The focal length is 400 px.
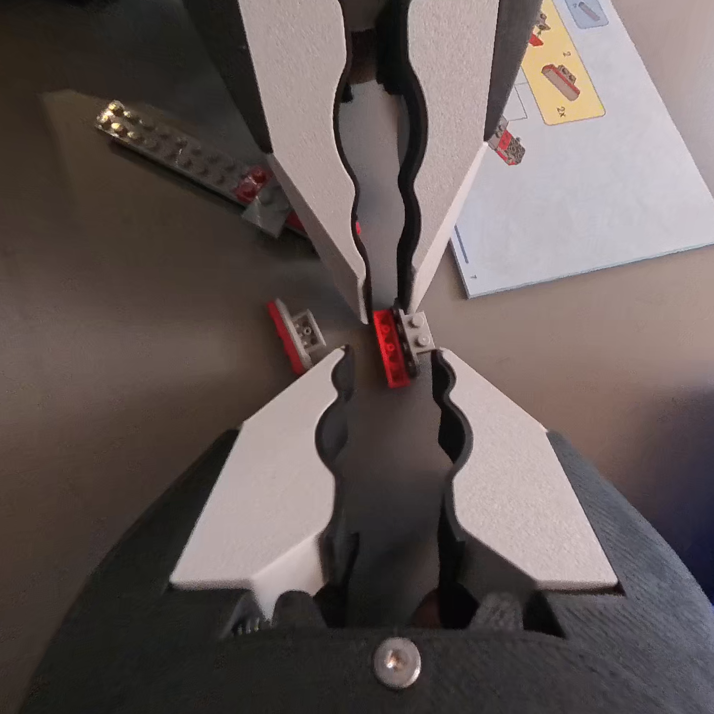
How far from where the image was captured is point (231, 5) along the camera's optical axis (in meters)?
0.107

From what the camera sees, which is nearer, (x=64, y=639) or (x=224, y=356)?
(x=64, y=639)

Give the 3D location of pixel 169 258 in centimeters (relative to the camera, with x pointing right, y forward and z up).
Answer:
(-7.6, 17.7, 3.9)

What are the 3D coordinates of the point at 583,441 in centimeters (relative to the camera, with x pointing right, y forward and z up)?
(8.8, 14.5, -3.3)

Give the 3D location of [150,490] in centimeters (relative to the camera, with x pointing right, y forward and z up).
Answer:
(-7.2, 14.7, -4.9)

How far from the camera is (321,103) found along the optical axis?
0.384ft

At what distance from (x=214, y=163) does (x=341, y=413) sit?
134mm

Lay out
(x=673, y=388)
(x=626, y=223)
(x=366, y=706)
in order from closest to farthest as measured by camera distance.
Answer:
(x=366, y=706) < (x=673, y=388) < (x=626, y=223)

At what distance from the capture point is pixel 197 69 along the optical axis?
0.209m

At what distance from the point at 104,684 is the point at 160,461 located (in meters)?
0.106

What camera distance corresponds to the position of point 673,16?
0.700ft

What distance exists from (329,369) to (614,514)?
8.0 centimetres

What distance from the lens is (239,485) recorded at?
0.263 feet

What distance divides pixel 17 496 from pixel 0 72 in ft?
0.631

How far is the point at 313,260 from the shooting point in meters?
0.175

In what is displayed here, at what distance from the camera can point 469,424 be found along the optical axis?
94 millimetres

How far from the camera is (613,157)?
0.609 ft

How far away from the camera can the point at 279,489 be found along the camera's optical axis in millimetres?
79

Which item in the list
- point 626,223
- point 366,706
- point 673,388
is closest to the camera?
point 366,706

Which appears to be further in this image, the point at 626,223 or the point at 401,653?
the point at 626,223

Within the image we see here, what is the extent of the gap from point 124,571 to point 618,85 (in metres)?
0.274

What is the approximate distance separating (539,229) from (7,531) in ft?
0.763
